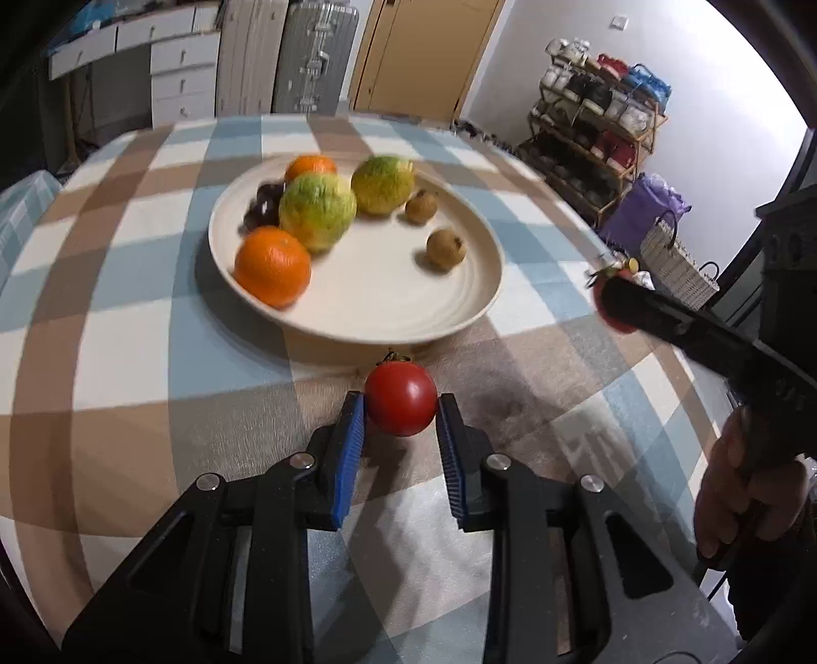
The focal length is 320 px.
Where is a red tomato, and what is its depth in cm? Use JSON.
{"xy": [401, 397], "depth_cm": 11.4}
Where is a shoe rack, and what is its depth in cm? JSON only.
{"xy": [593, 138], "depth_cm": 121.7}
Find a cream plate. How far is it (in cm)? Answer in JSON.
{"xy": [388, 307], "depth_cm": 18.7}
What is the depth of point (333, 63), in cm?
117.8
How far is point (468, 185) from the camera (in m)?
0.347
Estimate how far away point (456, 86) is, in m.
2.061
